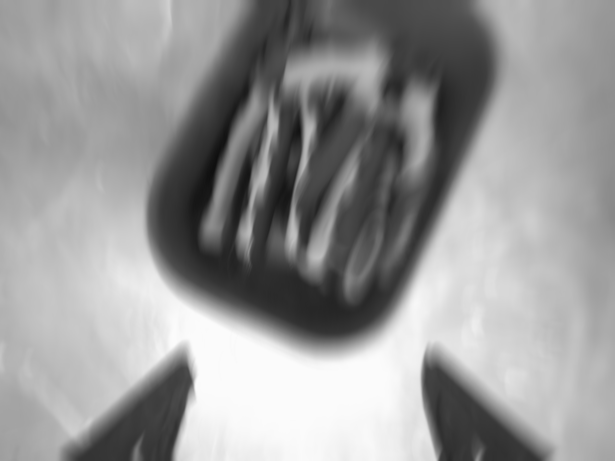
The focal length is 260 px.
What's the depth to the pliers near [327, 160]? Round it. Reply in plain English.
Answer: The camera is 0.15 metres from the pliers near [327, 160].
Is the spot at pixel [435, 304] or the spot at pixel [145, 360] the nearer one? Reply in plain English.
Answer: The spot at pixel [145, 360], it seems.
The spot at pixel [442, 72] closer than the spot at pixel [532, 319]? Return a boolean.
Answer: true
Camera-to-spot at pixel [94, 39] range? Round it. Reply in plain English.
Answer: That's 0.19 metres.
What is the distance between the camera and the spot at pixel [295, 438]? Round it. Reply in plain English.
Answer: That's 0.23 metres.
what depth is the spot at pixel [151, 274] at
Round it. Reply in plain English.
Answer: 0.21 metres or so.
